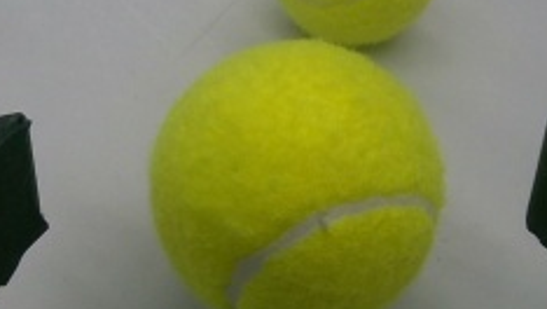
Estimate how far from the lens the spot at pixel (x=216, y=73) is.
0.107 m

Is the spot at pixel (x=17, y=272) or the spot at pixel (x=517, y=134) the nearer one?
the spot at pixel (x=17, y=272)

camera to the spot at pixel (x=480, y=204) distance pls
0.164 m

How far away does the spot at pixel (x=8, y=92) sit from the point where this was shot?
0.183 m

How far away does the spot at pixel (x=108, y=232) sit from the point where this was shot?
0.148 m

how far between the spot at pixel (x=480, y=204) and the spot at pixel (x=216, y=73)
0.101 m

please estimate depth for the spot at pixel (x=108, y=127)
0.175 m

